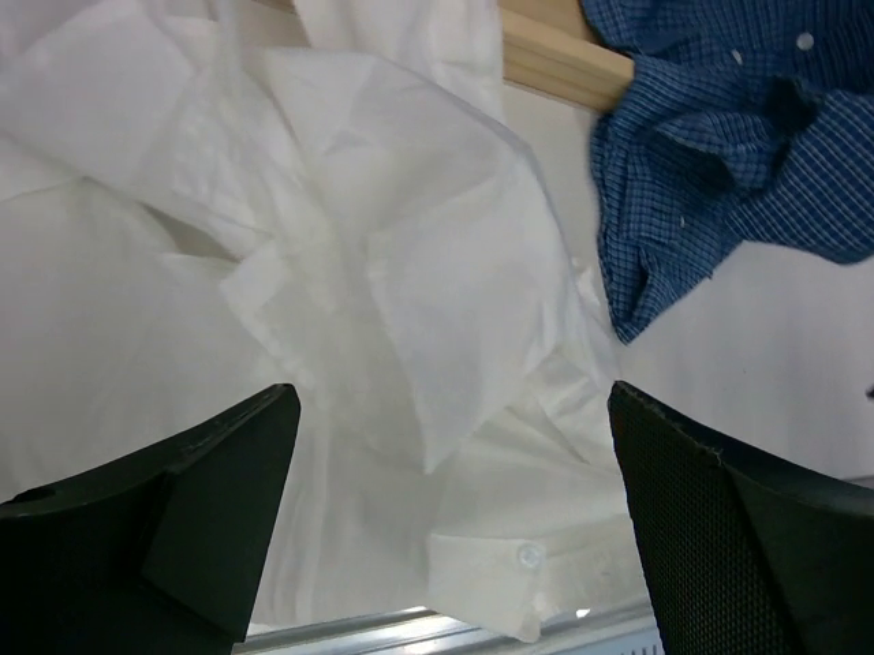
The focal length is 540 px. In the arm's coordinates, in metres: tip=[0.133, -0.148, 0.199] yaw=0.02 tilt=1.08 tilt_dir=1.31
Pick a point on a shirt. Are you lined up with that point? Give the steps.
Shirt: at (735, 139)
Where the gripper would land if lowered vertically: (347, 400)
Error right in the image ≈ 0.299 m
Error up in the image ≈ 0.197 m
Image right, in the arm's axes = (cos(yaw), sin(yaw)) = (cos(0.02), sin(0.02)) = (1.000, 0.020)
Image up, in the arm's axes = (-sin(yaw), cos(yaw)) = (-0.020, 1.000)
Move = error right × image right + error up × image up = 0.299 × (1.000, 0.020) + 0.197 × (-0.020, 1.000) = (0.295, 0.203) m
Target = tip + move = (0.133, -0.148) + (0.295, 0.203) = (0.428, 0.055) m
Length of the move = √(0.295² + 0.203²) = 0.358 m
Lined up (within 0.02 m)? 0.358 ≥ 0.02, so no
